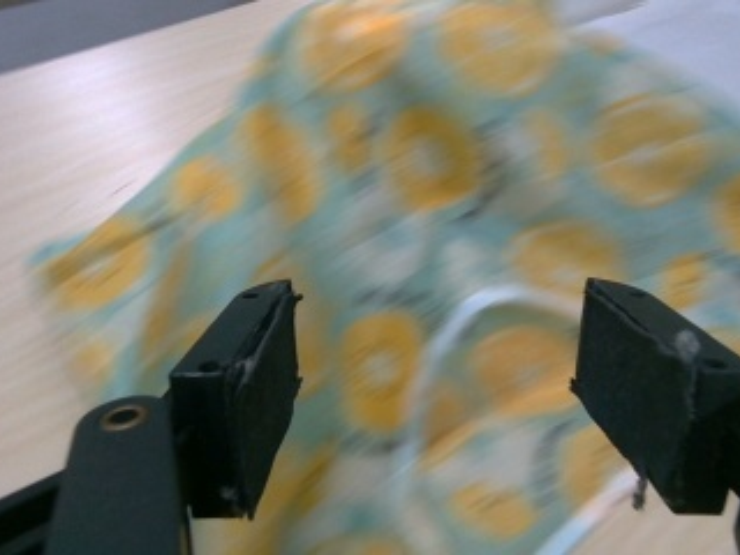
> Estimate the distance that separates the spot at (334,431) and the spot at (588,269). Report lengths in centimetres.
14.7
> Please report the distance between the lens and the spot at (595,454). Report lengths in centimetres.
19.9
> In terms of distance from the camera, does the spot at (334,431) exceed the spot at (135,89)? Answer yes or no.
No.
